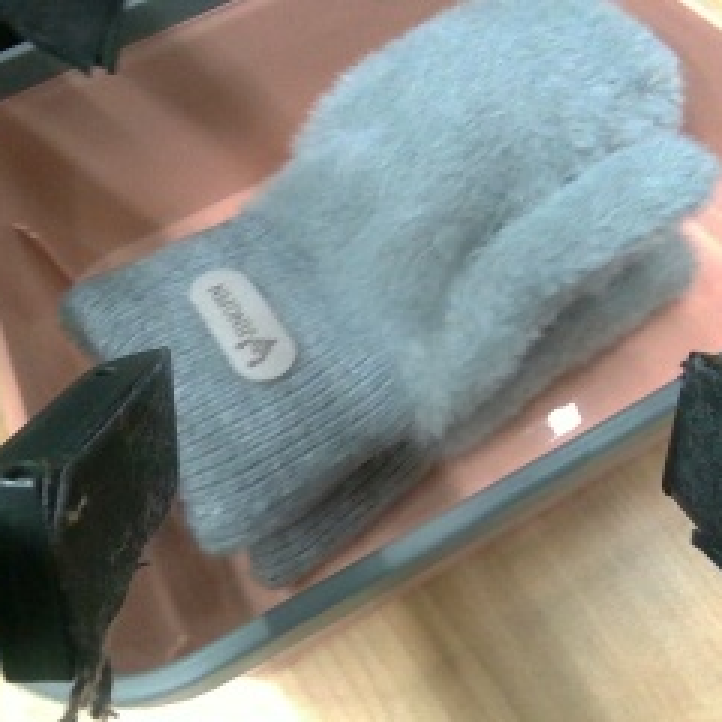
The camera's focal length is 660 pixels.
* **object width the small oval label at pixel (245,326):** 1.5 cm
* **the grey mitten at pixel (350,311) depth from viewpoint:** 16.7 cm
* **real distance the grey mitten at pixel (350,311) to the pink tray at pixel (55,169):** 13.5 cm
* **the small oval label at pixel (245,326) distance from lens:** 16.2 cm
